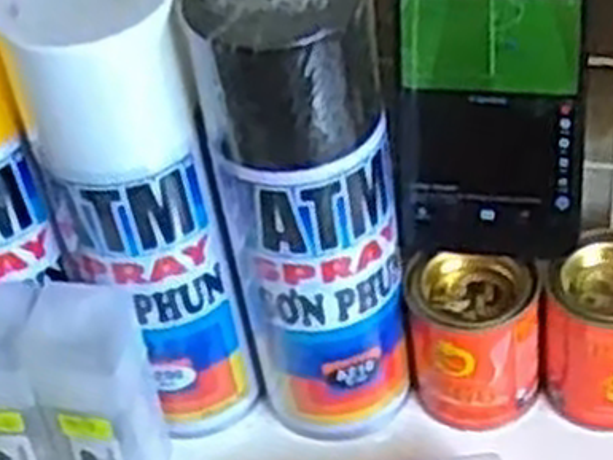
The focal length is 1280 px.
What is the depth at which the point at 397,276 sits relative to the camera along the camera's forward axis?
1.678ft

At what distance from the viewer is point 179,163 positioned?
477 mm

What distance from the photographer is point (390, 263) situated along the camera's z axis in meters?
0.51

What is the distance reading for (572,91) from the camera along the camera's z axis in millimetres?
489

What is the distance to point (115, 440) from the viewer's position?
0.51 m

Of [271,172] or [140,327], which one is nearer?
[271,172]

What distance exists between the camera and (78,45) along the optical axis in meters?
0.45

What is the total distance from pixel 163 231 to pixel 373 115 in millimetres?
91

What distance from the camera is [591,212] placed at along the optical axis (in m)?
0.57

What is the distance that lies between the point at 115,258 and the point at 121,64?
0.08 m

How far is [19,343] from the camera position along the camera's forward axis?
1.614 feet

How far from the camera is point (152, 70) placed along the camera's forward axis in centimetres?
45.5

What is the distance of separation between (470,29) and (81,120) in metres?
0.15

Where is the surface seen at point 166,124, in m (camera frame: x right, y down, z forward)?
(-0.049, -0.037, 0.469)

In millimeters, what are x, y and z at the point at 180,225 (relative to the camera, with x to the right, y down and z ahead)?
(-47, -1, 491)

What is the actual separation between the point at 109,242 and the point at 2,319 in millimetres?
51

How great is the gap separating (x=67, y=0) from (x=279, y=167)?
91 millimetres

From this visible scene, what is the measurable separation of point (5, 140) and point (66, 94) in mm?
37

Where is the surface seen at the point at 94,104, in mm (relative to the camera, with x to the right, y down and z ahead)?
(-73, -43, 462)
